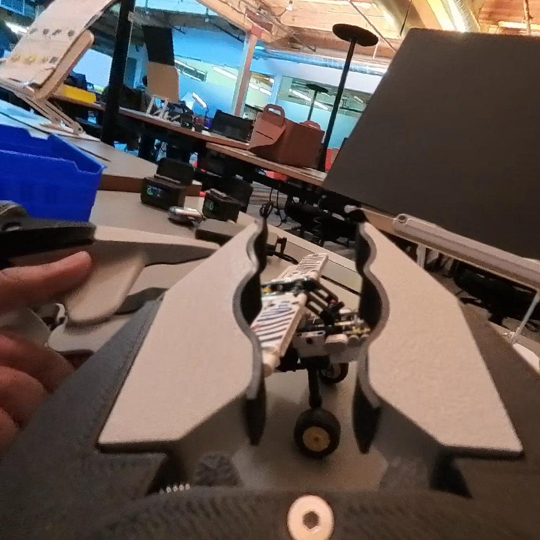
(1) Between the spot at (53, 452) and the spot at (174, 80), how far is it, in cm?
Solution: 302.6
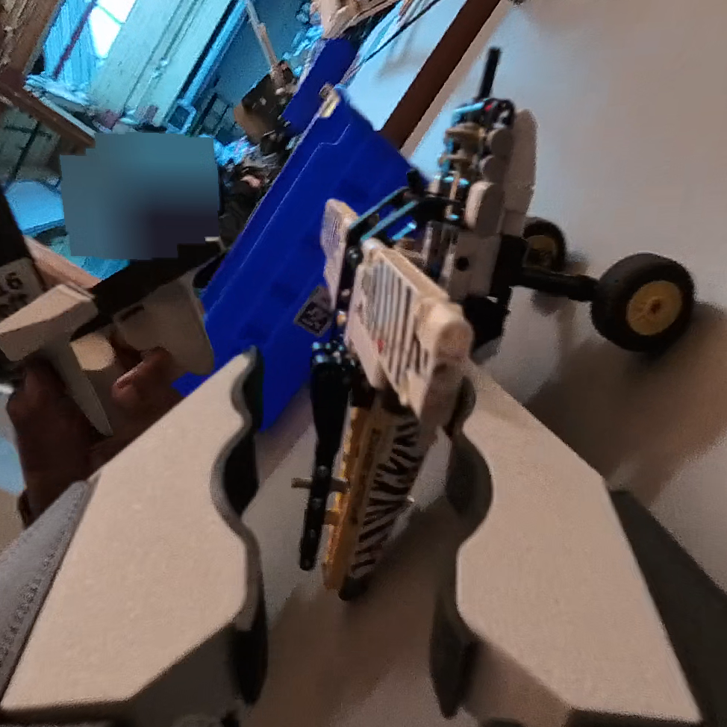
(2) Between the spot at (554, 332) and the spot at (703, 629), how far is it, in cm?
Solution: 20.0
